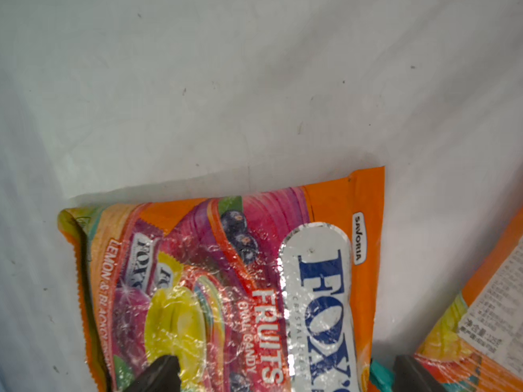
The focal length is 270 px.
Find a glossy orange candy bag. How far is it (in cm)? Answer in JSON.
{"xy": [234, 283], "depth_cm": 12.8}
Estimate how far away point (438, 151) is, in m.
0.13
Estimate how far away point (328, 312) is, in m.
0.12
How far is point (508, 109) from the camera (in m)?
0.13
